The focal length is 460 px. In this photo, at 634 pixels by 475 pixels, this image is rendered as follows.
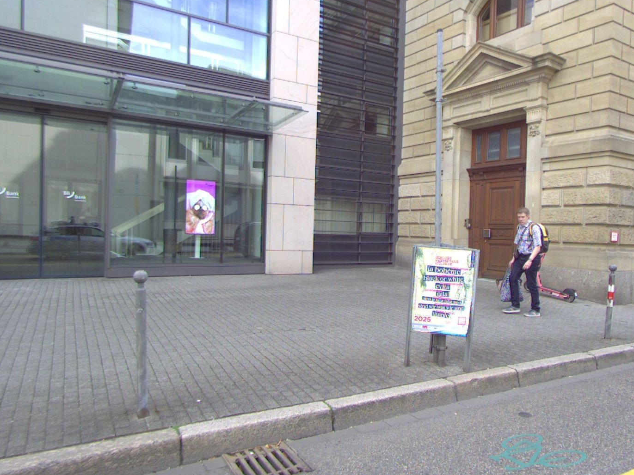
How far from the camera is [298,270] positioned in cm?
1155

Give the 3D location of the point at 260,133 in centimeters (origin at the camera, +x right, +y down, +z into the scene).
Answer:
(-142, -249, 1142)

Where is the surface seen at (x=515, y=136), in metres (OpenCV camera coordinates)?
(5.08, -2.50, 11.48)

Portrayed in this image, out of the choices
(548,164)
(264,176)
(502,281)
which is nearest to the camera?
(502,281)

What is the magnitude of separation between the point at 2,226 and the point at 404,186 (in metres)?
21.3

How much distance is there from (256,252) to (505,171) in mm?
6699

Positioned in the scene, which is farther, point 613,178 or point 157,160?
point 157,160

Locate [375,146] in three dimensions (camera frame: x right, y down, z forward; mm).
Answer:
(1794, -2680, 13927)

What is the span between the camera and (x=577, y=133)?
959 centimetres

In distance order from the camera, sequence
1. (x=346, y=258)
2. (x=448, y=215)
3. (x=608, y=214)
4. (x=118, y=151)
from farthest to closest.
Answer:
1. (x=118, y=151)
2. (x=346, y=258)
3. (x=448, y=215)
4. (x=608, y=214)

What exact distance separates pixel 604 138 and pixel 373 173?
253 inches

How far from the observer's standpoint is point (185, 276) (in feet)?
32.6

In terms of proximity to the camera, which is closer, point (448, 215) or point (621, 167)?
point (621, 167)

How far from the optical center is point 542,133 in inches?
405

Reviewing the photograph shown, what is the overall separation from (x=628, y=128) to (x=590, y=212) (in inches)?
83.7

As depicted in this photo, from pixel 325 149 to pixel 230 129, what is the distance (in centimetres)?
317

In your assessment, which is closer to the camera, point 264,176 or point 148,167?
point 264,176

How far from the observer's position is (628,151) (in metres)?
9.46

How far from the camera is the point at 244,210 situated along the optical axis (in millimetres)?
32088

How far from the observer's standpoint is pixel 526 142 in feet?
34.1

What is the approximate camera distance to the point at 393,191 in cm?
1411

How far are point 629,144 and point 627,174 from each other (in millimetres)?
609

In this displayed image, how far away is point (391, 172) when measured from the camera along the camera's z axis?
14.1 m
